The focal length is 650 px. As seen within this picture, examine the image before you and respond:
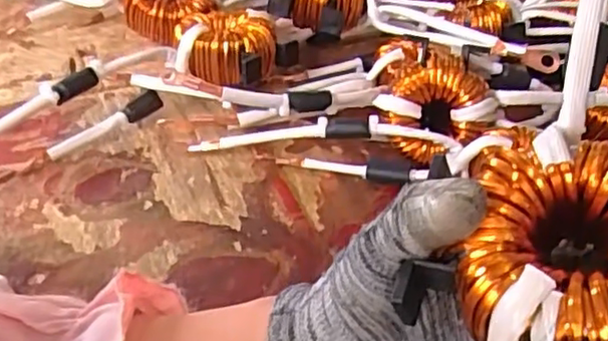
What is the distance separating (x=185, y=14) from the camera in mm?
558

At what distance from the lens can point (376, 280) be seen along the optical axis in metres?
0.23

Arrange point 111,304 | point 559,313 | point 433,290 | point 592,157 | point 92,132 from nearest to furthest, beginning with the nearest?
point 559,313
point 592,157
point 433,290
point 111,304
point 92,132

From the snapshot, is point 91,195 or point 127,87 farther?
point 127,87

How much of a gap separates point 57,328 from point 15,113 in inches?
8.24

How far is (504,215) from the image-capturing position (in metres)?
0.21

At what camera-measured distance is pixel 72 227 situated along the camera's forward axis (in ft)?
1.41

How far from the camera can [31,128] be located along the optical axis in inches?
19.55

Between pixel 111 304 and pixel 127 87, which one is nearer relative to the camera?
pixel 111 304

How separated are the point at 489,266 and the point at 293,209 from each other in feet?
0.83

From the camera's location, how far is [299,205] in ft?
1.47

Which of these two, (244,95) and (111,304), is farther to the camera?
(244,95)

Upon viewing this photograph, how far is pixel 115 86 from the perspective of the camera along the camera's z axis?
0.53 metres

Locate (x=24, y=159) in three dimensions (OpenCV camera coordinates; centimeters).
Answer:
(-19.0, -0.8, 47.3)

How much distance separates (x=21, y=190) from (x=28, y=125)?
0.07m

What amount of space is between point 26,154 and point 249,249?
0.18 metres

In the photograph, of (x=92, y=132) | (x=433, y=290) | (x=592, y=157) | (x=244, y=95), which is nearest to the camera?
(x=592, y=157)

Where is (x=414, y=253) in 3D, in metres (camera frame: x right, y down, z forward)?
(0.037, 0.027, 0.213)

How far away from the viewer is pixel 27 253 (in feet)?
1.34

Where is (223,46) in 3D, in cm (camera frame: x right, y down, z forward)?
(-6.1, -9.5, 50.5)

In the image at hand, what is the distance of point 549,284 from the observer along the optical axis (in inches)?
7.27

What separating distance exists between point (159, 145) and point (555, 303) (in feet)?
1.16

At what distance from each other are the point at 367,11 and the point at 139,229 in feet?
0.82
